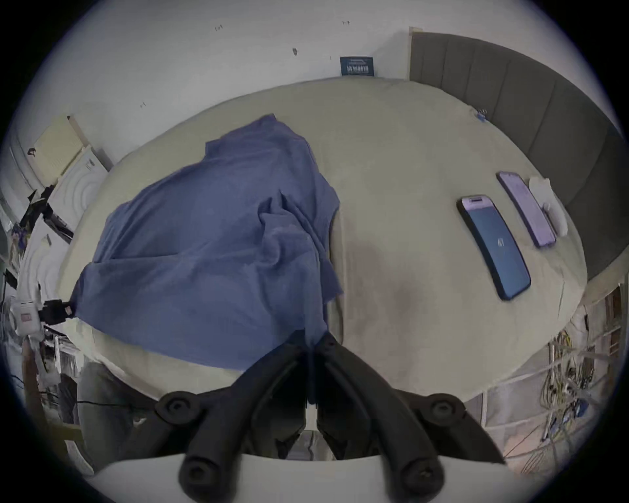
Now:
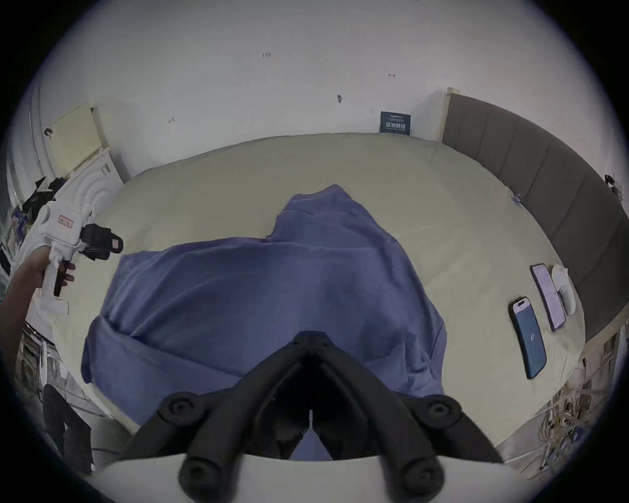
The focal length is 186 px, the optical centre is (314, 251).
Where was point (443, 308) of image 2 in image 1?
[349, 196]
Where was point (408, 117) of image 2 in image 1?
[370, 59]
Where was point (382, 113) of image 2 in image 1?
[342, 58]
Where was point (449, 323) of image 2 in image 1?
[356, 210]
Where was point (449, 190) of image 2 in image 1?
[393, 108]
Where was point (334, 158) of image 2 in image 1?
[280, 101]
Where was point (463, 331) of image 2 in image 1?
[376, 219]
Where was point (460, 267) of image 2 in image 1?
[383, 162]
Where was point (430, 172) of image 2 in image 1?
[376, 97]
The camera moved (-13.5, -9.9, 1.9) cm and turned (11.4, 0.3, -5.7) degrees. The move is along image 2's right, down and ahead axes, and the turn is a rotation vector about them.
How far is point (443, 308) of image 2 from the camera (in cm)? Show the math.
Match in image 1: (349, 196)
Lens distortion: too large to triangulate
Depth ~ 21.4 cm
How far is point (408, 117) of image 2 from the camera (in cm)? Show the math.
Match in image 1: (370, 59)
Lens distortion: too large to triangulate
Depth ~ 75.1 cm
